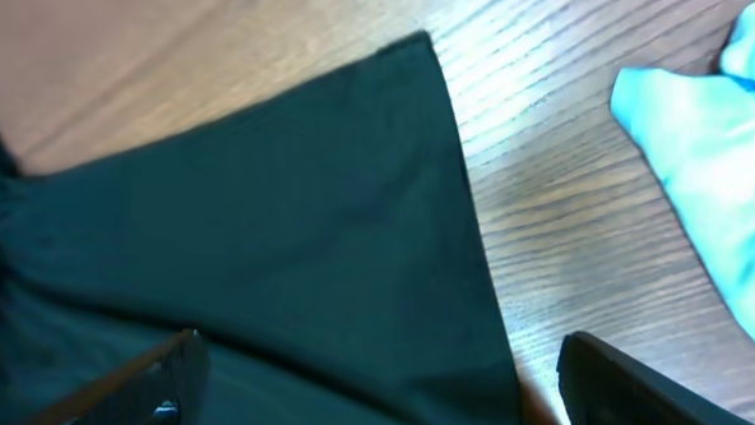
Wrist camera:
Q1. How far in front of the tool tip does the light-blue tee at pixel <717, 139> sit along the approach axis, ignoring sideways offset? No need to be exact.
A1. The fingertips would draw even with the light-blue tee at pixel <717, 139> after a forward move of 13 cm.

Q2. Right or left: which way to slide the gripper toward the light-blue tee at pixel <717, 139>?
A2. To grasp the light-blue tee at pixel <717, 139>, the jaws have to slide right.

